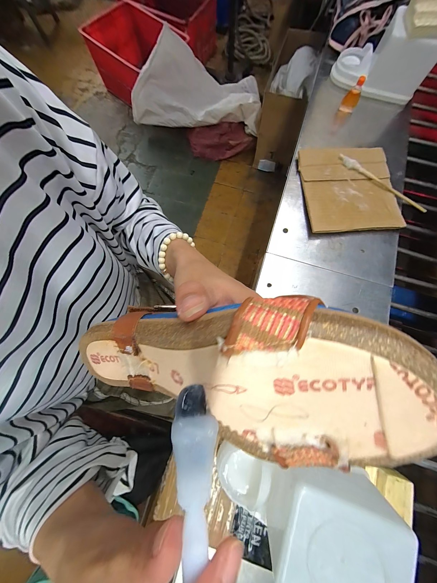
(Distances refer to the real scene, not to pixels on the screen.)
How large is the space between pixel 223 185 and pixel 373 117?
39.03 inches

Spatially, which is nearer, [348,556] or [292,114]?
[348,556]

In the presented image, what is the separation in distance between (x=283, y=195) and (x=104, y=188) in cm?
36.2

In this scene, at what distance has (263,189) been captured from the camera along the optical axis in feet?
4.56

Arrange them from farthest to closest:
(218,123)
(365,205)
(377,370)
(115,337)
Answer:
1. (218,123)
2. (365,205)
3. (115,337)
4. (377,370)

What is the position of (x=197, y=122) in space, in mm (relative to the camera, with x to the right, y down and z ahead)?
(-135, -1071, 1326)

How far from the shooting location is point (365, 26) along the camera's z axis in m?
0.49

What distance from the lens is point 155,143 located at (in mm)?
1450

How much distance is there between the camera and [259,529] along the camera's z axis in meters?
0.29

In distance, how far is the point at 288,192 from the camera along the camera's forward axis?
17.40 inches

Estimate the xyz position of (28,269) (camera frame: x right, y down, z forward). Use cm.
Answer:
(-16.0, -1.9, 17.6)

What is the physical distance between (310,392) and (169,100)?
1749 millimetres

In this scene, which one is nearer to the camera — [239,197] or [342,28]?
[342,28]

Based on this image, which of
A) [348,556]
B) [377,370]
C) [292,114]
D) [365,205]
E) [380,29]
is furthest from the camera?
[292,114]

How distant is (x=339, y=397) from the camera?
92 mm

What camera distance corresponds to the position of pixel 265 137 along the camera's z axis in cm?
118.8

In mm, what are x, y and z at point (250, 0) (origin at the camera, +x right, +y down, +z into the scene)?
(253, -2274, 1632)

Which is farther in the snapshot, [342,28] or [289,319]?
[342,28]

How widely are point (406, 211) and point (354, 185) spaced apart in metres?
0.18

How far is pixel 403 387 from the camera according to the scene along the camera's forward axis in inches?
3.30

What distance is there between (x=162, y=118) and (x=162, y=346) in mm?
1696

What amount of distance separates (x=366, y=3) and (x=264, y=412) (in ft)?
2.83

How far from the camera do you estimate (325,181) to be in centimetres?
43.4
